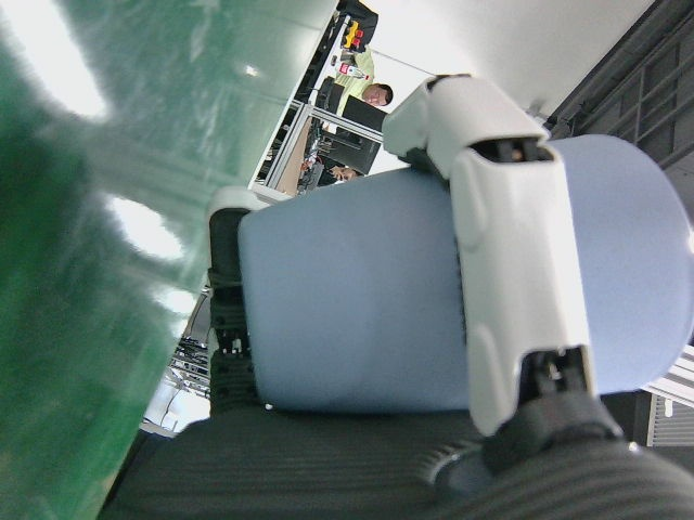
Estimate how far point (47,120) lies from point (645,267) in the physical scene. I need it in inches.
5.6 in
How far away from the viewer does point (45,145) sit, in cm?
9.9 cm
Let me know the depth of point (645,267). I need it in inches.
5.1 in
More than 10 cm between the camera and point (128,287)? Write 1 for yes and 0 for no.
1
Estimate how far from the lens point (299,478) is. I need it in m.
0.095 m
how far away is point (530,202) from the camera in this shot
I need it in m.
0.085 m
